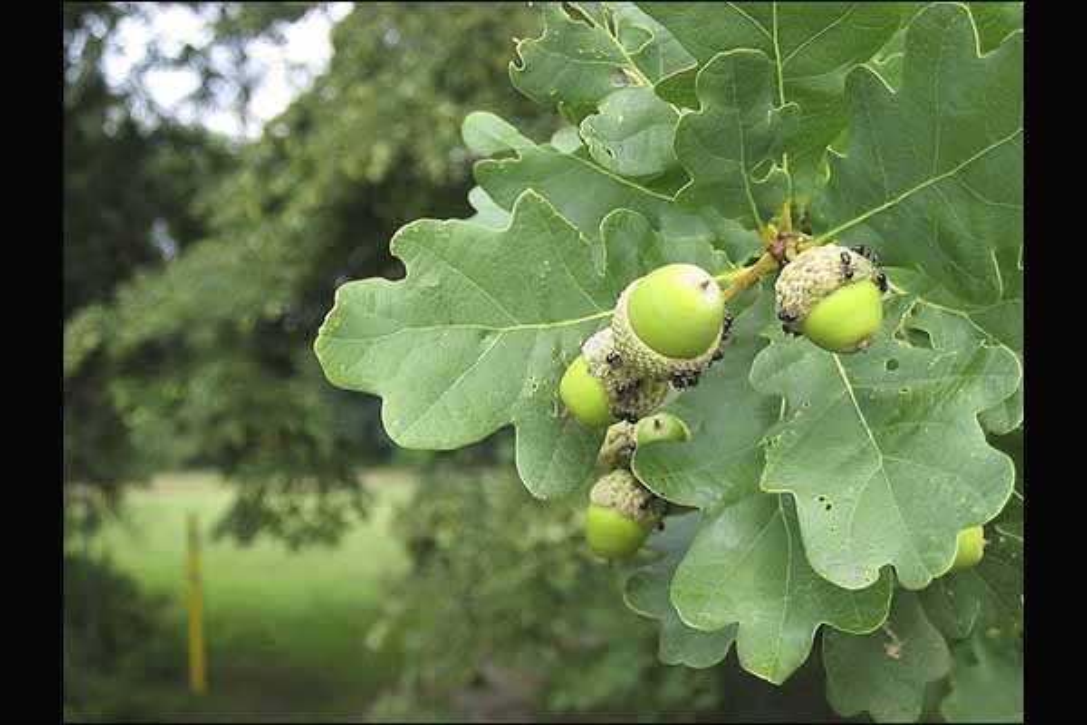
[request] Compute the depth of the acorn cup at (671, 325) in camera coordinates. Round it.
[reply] 25 cm
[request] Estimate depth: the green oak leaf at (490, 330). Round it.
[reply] 27 cm
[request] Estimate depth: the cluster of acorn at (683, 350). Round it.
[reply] 25 cm
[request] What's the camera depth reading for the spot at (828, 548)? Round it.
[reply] 25 cm
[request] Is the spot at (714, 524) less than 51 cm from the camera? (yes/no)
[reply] Yes
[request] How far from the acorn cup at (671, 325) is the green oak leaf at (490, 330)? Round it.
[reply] 4 cm
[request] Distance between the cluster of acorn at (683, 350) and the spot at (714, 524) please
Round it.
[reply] 4 cm
